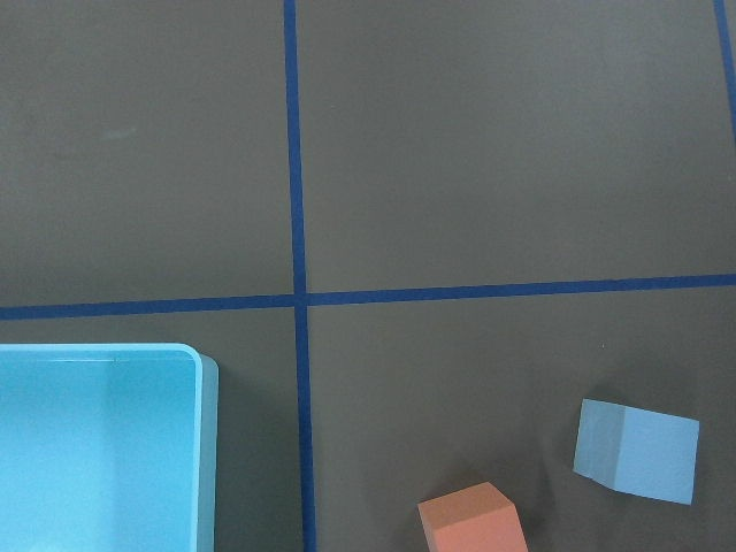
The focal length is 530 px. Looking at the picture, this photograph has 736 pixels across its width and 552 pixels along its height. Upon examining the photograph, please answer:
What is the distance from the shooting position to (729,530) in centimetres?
44.1

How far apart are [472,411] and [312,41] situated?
0.343m

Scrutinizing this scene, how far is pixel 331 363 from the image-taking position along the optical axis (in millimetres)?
434

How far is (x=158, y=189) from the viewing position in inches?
17.30

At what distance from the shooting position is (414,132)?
1.515 feet

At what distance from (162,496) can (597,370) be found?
364 millimetres

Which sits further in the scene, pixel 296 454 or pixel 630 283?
pixel 630 283

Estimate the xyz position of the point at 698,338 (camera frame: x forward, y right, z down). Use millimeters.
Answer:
(459, 285, 52)

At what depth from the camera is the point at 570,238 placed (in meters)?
0.462

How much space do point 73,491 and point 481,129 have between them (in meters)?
0.441

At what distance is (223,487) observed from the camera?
1.364 feet

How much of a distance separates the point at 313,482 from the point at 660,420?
26.4cm

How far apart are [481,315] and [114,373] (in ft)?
0.979

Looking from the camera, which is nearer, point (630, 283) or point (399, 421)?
point (399, 421)

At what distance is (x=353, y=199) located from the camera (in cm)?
45.1

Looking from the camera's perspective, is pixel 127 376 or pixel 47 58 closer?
pixel 127 376

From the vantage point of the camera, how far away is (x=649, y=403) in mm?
450

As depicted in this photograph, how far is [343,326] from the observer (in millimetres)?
438

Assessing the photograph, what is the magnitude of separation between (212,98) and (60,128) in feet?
0.413

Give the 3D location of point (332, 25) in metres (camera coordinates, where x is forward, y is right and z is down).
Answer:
(0.467, -0.031, -0.221)

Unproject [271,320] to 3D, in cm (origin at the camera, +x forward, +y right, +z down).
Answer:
(43.5, -7.8, 3.4)
